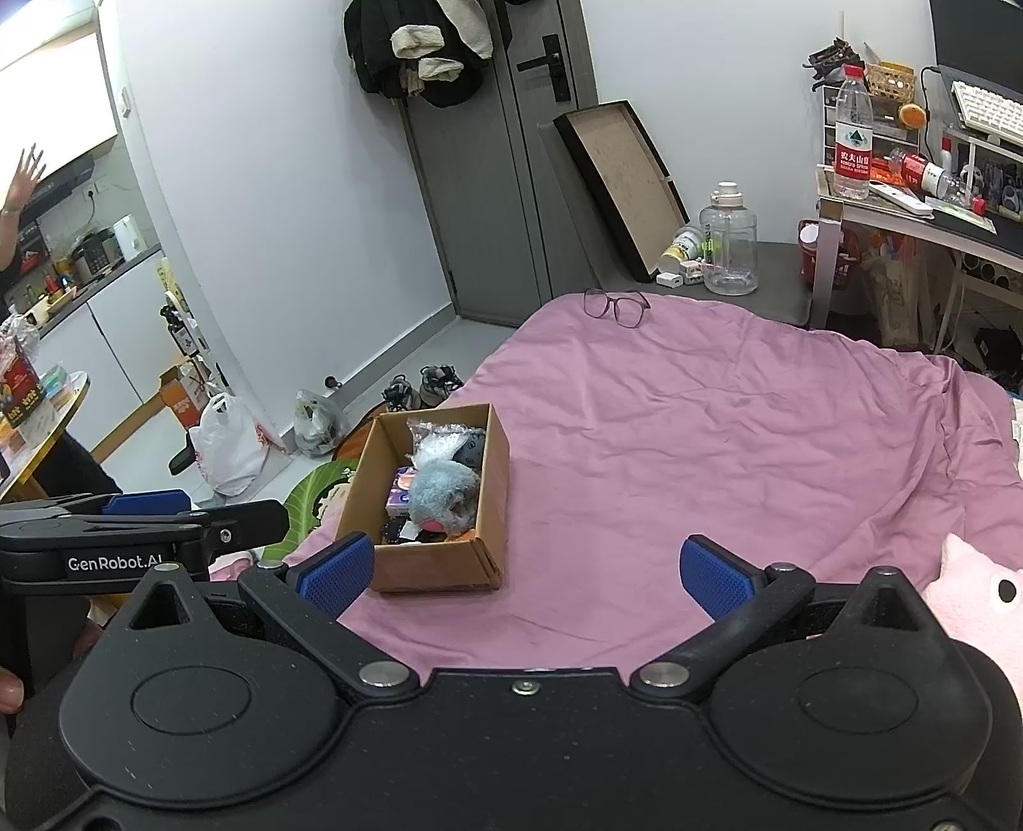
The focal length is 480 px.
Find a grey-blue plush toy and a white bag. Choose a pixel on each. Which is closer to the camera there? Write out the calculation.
Grey-blue plush toy: at (445, 489), depth ~ 49.2 cm
White bag: at (232, 448), depth ~ 137.8 cm
Comparison: 49.2 < 137.8
Closer to the camera: grey-blue plush toy
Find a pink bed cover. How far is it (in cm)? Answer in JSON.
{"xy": [822, 451], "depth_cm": 51.0}
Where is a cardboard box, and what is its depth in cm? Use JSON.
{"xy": [474, 564], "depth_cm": 45.0}
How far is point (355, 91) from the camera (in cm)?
129.9
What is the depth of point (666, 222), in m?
1.126
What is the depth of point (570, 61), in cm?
106.3
